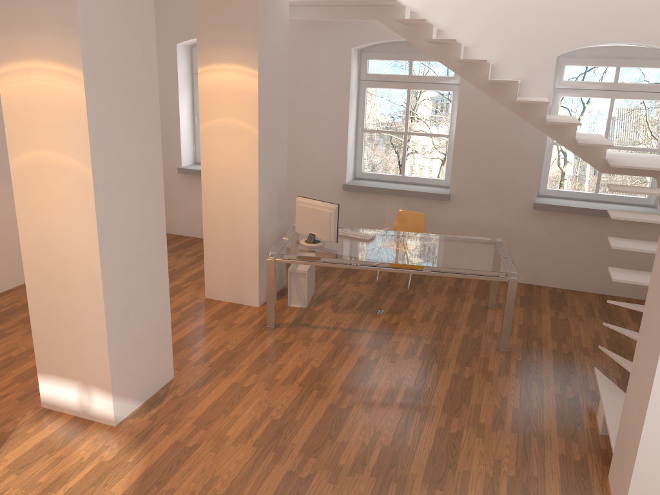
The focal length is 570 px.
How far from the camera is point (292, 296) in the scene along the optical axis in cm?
595

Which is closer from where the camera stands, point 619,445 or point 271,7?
point 619,445

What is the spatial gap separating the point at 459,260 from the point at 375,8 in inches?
110

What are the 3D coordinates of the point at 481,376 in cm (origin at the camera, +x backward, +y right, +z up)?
(-471, 125, -106)

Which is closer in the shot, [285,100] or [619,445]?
[619,445]

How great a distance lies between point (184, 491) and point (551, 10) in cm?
570

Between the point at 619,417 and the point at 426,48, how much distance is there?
390 centimetres

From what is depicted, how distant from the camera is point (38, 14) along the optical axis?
126 inches

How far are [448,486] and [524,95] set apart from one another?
176 inches

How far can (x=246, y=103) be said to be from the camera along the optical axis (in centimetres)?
534

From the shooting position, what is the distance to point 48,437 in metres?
3.75

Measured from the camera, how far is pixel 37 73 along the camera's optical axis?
3313 millimetres

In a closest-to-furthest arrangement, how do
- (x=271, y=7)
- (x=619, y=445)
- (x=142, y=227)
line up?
(x=619, y=445), (x=142, y=227), (x=271, y=7)

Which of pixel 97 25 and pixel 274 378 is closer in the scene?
pixel 97 25

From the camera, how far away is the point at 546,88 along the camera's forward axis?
20.4 feet

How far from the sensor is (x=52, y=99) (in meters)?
3.33

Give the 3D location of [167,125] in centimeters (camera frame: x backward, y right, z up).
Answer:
(-788, -224, 168)

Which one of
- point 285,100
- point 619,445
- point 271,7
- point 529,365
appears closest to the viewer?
point 619,445

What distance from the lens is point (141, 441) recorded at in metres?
3.75

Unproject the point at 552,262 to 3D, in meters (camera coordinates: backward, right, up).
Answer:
(-6.70, 2.61, -0.17)

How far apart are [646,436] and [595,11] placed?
463cm

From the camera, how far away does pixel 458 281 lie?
6856 millimetres

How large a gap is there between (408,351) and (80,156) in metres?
3.13
